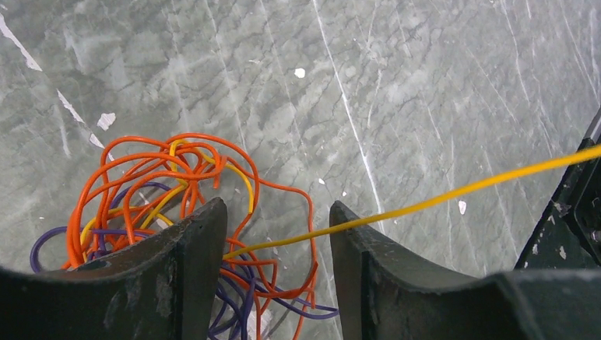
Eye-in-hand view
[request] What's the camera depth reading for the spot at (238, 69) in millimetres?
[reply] 189
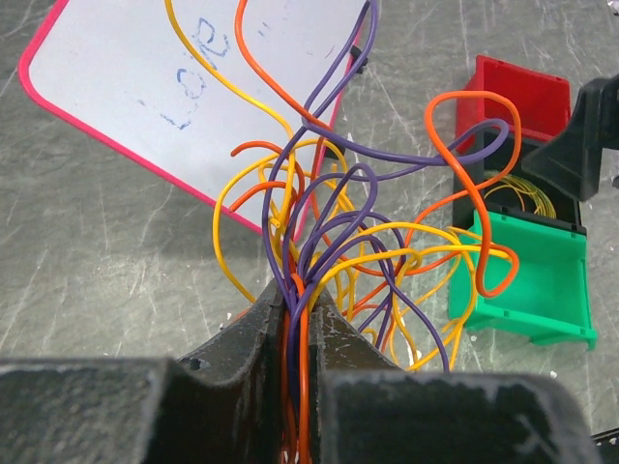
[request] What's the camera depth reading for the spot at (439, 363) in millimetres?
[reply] 470
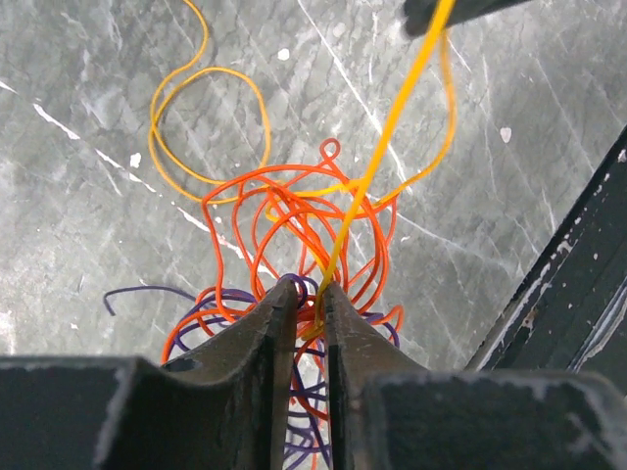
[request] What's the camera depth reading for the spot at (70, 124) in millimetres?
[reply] 251
